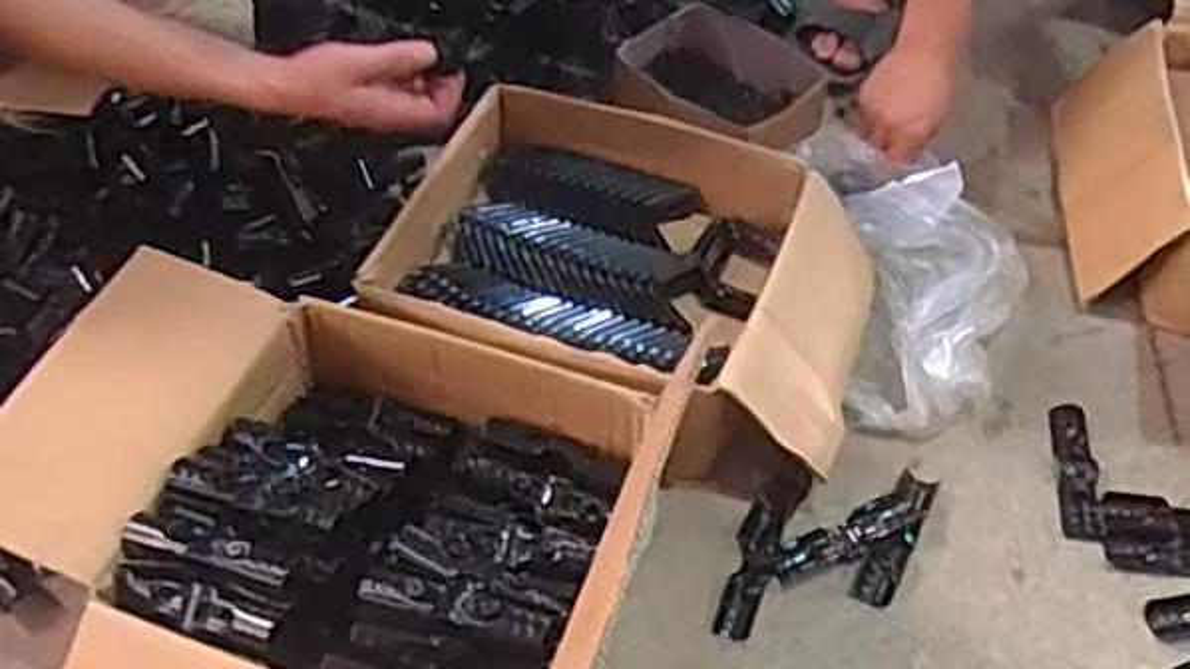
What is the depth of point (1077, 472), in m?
0.97
